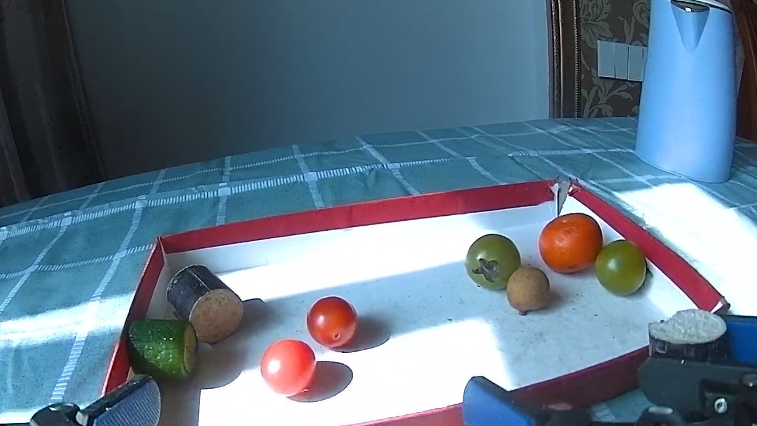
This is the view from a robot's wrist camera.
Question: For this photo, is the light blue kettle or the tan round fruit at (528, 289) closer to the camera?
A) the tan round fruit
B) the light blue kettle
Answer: A)

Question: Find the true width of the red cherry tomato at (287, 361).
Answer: 1.0 in

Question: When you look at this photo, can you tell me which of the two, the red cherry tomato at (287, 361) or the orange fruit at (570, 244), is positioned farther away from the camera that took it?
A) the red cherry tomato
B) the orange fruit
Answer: B)

